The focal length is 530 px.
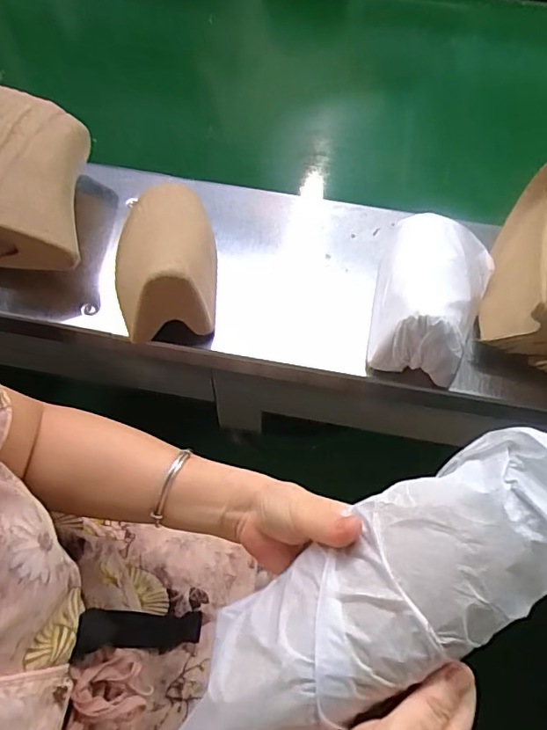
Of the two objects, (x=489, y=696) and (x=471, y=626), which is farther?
(x=489, y=696)

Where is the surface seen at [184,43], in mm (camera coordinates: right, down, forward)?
(-182, -656, 1072)

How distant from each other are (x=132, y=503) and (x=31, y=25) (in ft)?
3.778

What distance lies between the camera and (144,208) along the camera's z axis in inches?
23.30

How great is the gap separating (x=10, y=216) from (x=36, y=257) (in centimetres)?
4.8

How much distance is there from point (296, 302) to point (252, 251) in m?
0.081

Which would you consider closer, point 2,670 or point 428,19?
point 2,670

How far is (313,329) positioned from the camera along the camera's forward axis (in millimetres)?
642

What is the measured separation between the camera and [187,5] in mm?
1001

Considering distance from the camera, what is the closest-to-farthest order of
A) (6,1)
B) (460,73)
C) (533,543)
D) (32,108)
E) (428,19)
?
(533,543)
(32,108)
(460,73)
(428,19)
(6,1)

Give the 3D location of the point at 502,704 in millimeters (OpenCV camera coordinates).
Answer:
(441, 655, 1011)

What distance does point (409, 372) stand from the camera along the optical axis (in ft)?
1.710

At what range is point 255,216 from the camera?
2.061ft

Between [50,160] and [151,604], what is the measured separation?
1.572 feet

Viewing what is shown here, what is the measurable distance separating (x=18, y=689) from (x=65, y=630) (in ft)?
0.174

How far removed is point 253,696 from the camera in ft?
0.943

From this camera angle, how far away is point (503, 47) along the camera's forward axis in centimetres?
80.6

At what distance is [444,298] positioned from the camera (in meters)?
0.485

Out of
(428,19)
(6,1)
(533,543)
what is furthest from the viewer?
(6,1)

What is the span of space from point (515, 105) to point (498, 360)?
43.1cm

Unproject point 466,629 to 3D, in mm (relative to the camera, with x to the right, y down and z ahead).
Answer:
(103, 141, 281)

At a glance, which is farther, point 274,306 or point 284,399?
point 284,399

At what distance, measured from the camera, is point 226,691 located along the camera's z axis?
293 millimetres
